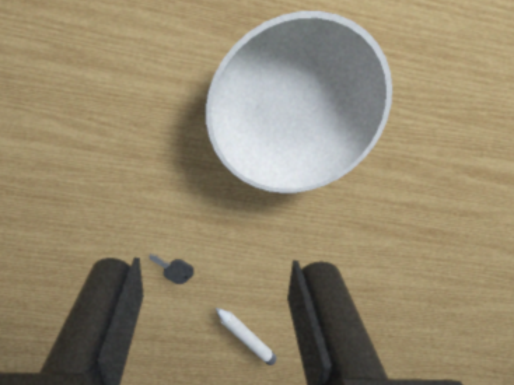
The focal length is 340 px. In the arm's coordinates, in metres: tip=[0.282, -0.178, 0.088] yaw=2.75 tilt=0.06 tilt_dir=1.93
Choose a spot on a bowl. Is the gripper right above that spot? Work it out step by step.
Bowl: at (299, 101)
Where the gripper would land: (210, 126)
Offset right in the image ≈ 0.056 m
Offset up in the image ≈ 0.019 m
Image right, in the arm's axes = (cos(yaw), sin(yaw)) = (cos(2.75), sin(2.75)) = (-0.924, 0.382)
Image up, in the arm's axes = (-sin(yaw), cos(yaw)) = (-0.382, -0.924)
Move = offset right × image right + offset up × image up = 0.056 × (-0.924, 0.382) + 0.019 × (-0.382, -0.924) = (-0.059, 0.004) m
Target = tip + move = (0.282, -0.178) + (-0.059, 0.004) = (0.223, -0.174) m
Distance to move = √((-0.059)² + 0.004²) = 0.059 m
Lined up (within 0.02 m)? 0.059 ≥ 0.02, so no
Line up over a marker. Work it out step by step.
Marker: at (247, 336)
Where the gripper would land: (210, 126)
Offset right in the image ≈ 0.035 m
Offset up in the image ≈ -0.203 m
Image right, in the arm's axes = (cos(yaw), sin(yaw)) = (cos(2.75), sin(2.75)) = (-0.924, 0.382)
Image up, in the arm's axes = (-sin(yaw), cos(yaw)) = (-0.382, -0.924)
Move = offset right × image right + offset up × image up = 0.035 × (-0.924, 0.382) + (-0.203) × (-0.382, -0.924) = (0.045, 0.201) m
Target = tip + move = (0.282, -0.178) + (0.045, 0.201) = (0.327, 0.023) m
Distance to move = √(0.045² + 0.201²) = 0.206 m
Lined up already (within 0.02 m)? 0.206 ≥ 0.02, so no
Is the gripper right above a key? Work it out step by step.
Key: at (174, 269)
Where the gripper would land: (210, 126)
Offset right in the image ≈ -0.030 m
Offset up in the image ≈ -0.125 m
Image right, in the arm's axes = (cos(yaw), sin(yaw)) = (cos(2.75), sin(2.75)) = (-0.924, 0.382)
Image up, in the arm's axes = (-sin(yaw), cos(yaw)) = (-0.382, -0.924)
Move = offset right × image right + offset up × image up = -0.030 × (-0.924, 0.382) + (-0.125) × (-0.382, -0.924) = (0.075, 0.104) m
Target = tip + move = (0.282, -0.178) + (0.075, 0.104) = (0.357, -0.074) m
Distance to move = √(0.075² + 0.104²) = 0.128 m
Lined up (within 0.02 m)? 0.128 ≥ 0.02, so no
